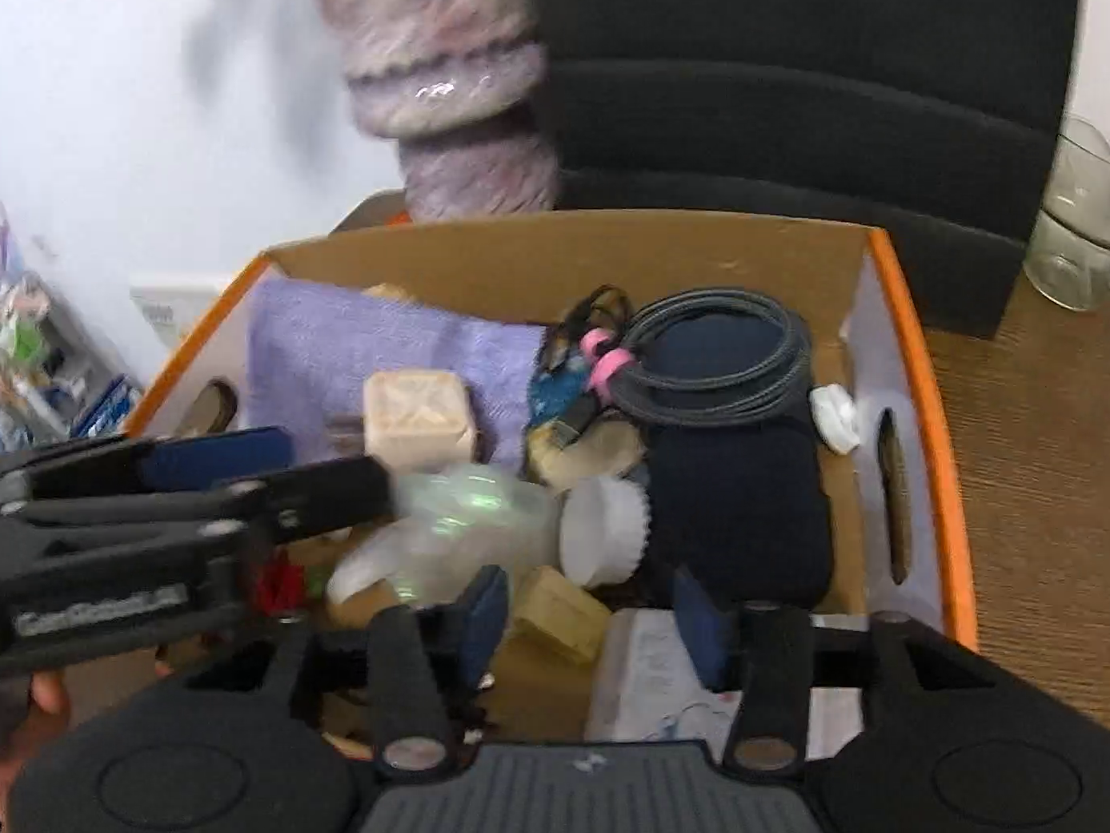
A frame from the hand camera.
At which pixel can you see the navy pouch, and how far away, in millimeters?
(735, 510), 197 mm
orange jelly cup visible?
No.
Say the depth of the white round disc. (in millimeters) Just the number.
194
